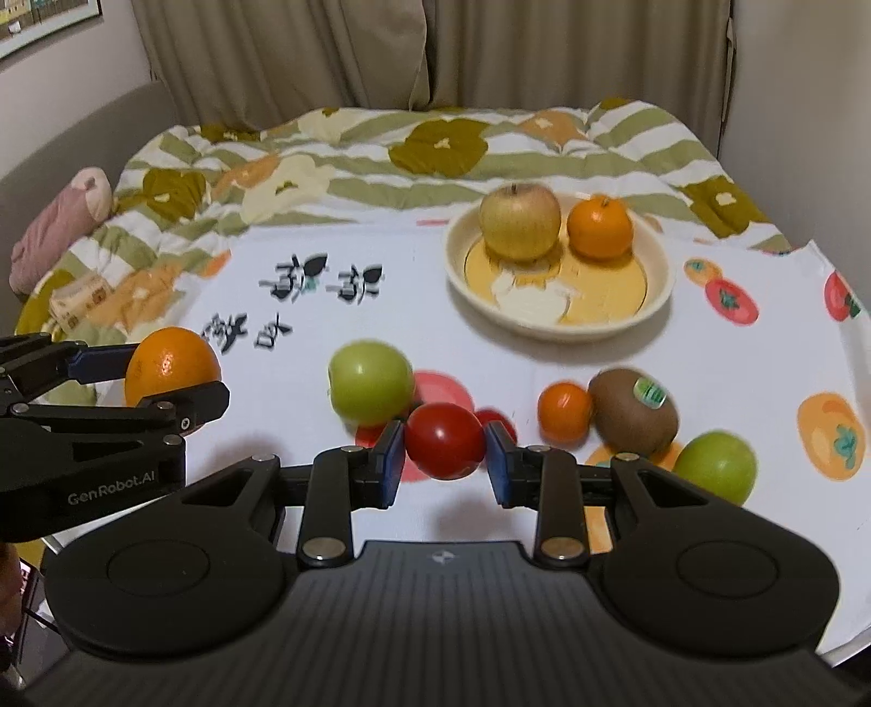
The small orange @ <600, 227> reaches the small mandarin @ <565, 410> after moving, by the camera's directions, 6 cm to the left, 14 cm down and 10 cm back.
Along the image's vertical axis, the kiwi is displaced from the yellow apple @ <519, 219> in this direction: down.
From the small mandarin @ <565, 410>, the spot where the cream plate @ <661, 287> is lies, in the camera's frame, 10 cm to the right, 8 cm up and 7 cm forward.
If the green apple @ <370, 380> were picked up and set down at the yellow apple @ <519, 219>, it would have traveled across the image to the right.
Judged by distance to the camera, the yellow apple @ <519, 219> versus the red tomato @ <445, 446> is farther.
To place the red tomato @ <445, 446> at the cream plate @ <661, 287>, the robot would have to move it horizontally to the right in the image.
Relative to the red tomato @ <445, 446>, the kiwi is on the right in the image.
